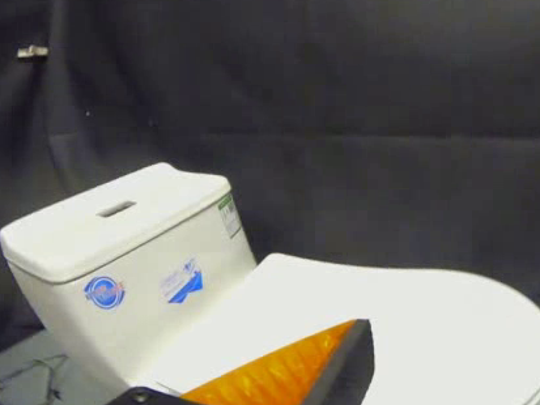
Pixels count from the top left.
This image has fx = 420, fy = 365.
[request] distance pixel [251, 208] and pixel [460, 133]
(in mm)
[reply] approximately 636 millimetres
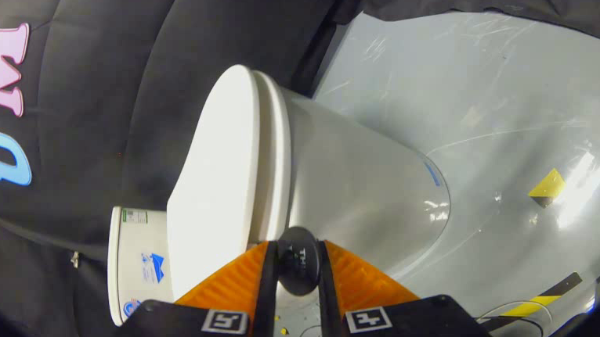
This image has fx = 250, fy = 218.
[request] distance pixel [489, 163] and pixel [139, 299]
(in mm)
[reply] approximately 775 millimetres
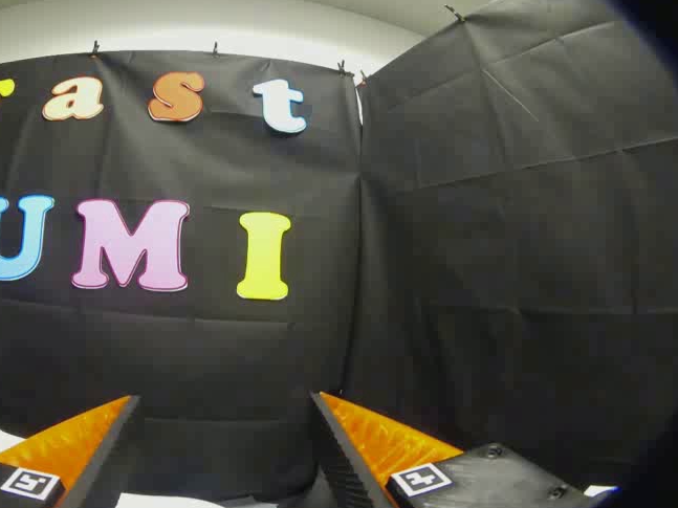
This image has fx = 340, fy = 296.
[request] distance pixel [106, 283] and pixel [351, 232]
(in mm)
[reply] approximately 807 millimetres
